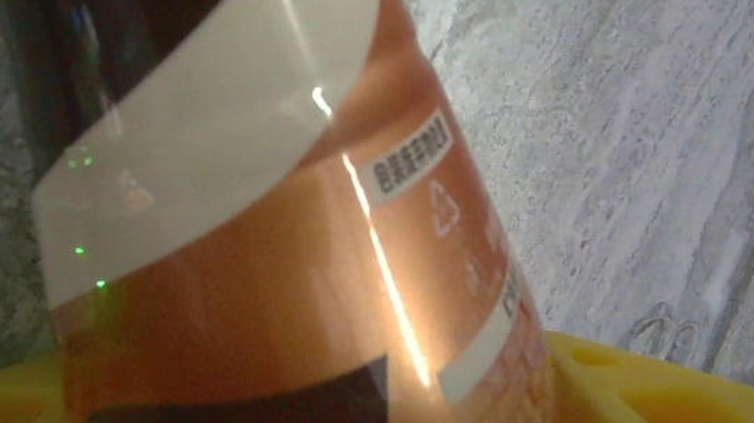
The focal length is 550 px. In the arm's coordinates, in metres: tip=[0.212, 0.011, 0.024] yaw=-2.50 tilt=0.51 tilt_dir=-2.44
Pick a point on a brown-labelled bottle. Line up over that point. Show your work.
Brown-labelled bottle: pixel (296, 239)
Where the gripper would land: (302, 312)
Gap right in the picture ≈ -0.017 m
Gap up in the picture ≈ 0.041 m
Picture right, in the arm's axes = (cos(yaw), sin(yaw)) = (cos(-2.50), sin(-2.50)) = (-0.801, -0.598)
Picture up, in the arm's axes = (-sin(yaw), cos(yaw)) = (0.598, -0.801)
Move = gap right × picture right + gap up × picture up = -0.017 × (-0.801, -0.598) + 0.041 × (0.598, -0.801) = (0.038, -0.023) m
New position = tip + move = (0.212, 0.011) + (0.038, -0.023) = (0.250, -0.012) m
Distance to move = √(0.038² + (-0.023)²) = 0.044 m
Lined up before the move (within 0.02 m)? 0.044 ≥ 0.02, so no
